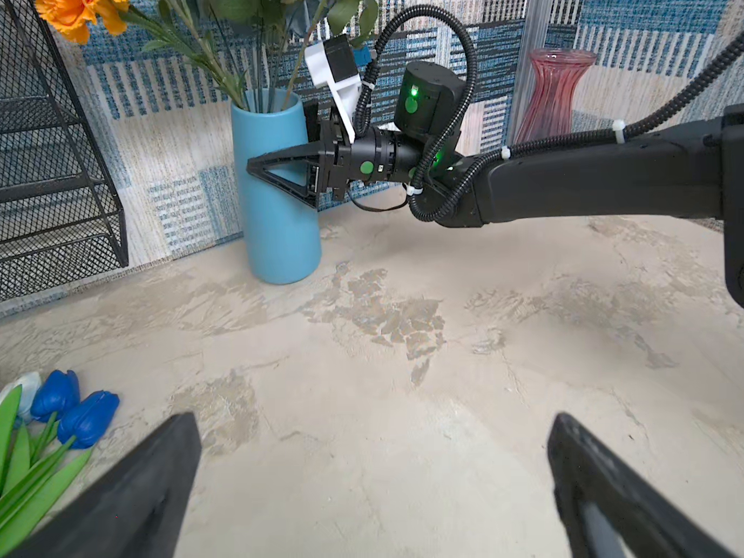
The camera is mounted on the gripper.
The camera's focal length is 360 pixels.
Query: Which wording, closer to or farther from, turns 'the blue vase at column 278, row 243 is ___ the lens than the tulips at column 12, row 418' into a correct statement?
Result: farther from
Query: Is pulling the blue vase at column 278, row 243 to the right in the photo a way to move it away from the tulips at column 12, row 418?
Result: yes
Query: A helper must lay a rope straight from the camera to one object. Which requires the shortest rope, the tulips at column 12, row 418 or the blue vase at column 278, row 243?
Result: the tulips
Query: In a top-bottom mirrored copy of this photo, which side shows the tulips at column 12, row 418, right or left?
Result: left
